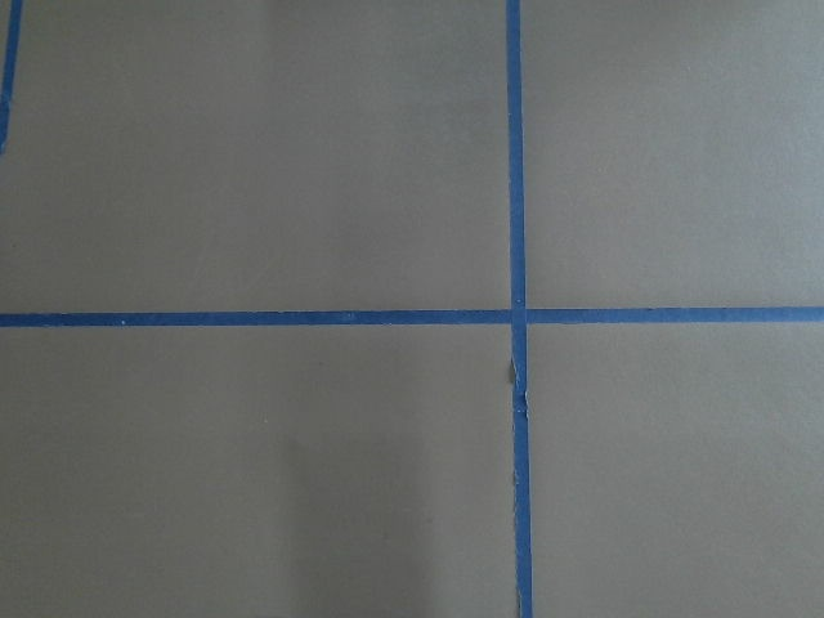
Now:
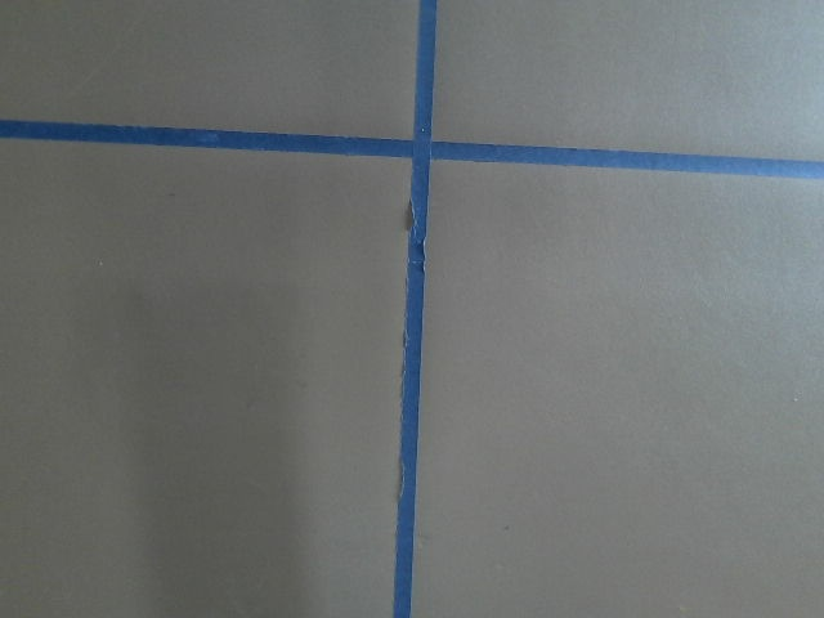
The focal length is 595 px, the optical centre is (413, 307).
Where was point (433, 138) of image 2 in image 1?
[527, 306]
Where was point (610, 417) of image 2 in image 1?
[708, 547]
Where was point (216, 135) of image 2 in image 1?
[354, 315]
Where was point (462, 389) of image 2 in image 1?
[568, 523]
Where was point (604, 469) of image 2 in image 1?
[707, 597]
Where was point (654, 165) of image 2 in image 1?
[723, 318]
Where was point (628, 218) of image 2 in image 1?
[705, 365]
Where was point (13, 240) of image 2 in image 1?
[199, 404]
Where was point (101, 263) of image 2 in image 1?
[265, 421]
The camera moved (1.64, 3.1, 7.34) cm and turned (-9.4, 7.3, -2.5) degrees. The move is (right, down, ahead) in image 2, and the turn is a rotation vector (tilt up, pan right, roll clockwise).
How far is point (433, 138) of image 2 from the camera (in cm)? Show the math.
Match in image 1: (527, 306)
Lens distortion: small
With the camera's turn undone = (527, 306) rotated by (9.4, -7.3, 2.5) degrees = (453, 212)
Disparity in y = 212 − 138 = 74 px
Pixels from centre = 212 − 307 = -95 px
Depth = (focal length × move down − pixels from centre × move ahead) / disparity = (595 × 3.1 − (-95) × 7.34) / 74 = (1844.5 − (-697.3)) / 74 = 2541.8 / 74 = 34.3 cm
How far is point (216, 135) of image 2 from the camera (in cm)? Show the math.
Match in image 1: (354, 315)
Lens distortion: small
With the camera's turn undone = (354, 315) rotated by (9.4, -7.3, 2.5) degrees = (277, 211)
Disparity in y = 211 − 135 = 76 px
Pixels from centre = 211 − 307 = -96 px
Depth = (focal length × move down − pixels from centre × move ahead) / disparity = (595 × 3.1 − (-96) × 7.34) / 76 = (1844.5 − (-704.64)) / 76 = 2549.14 / 76 = 33.5 cm
